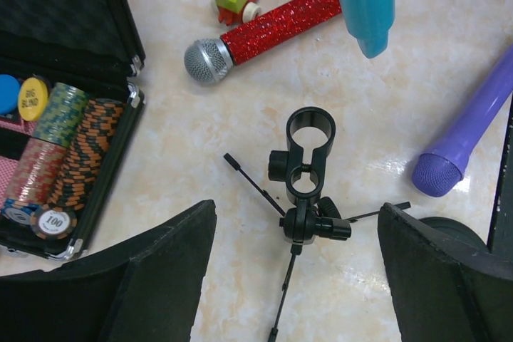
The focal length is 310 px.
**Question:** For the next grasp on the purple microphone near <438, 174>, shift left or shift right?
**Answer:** right

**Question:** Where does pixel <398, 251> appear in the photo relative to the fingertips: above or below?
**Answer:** below

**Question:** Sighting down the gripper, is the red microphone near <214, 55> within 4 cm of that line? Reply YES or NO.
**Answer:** NO

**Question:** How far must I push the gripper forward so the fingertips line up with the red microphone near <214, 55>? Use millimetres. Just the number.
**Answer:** 241

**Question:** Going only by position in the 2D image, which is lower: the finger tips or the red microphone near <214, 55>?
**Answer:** the finger tips

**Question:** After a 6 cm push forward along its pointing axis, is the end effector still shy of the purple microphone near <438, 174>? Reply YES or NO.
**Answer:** YES

